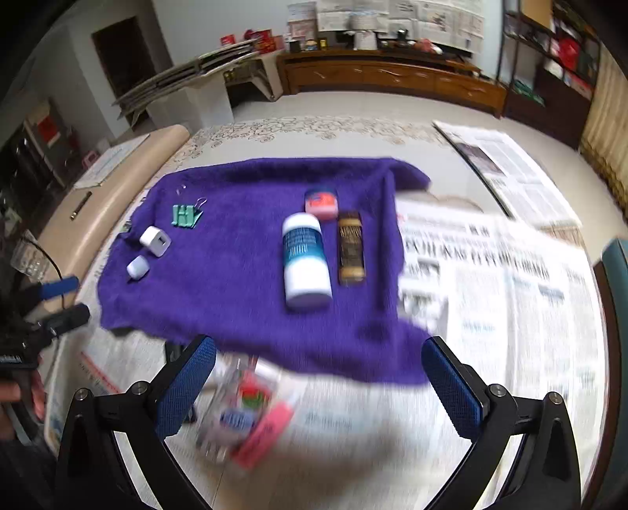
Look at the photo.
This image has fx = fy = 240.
**Pixel (214, 402) is how far from the camera? [mm] Tell me briefly.**
Looks like 148 millimetres.

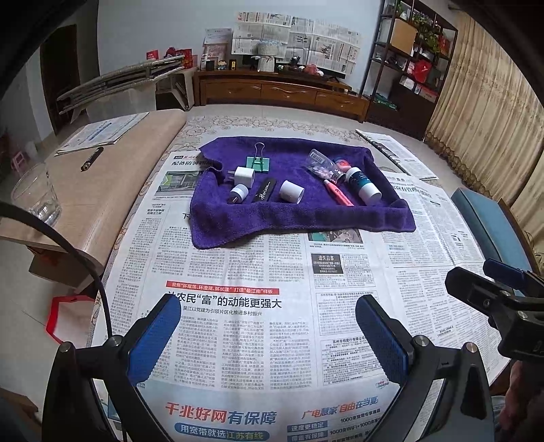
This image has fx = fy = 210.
**Pixel (196, 130) is how far from the camera? [mm] Tell me briefly.**
Looks like 471 millimetres.

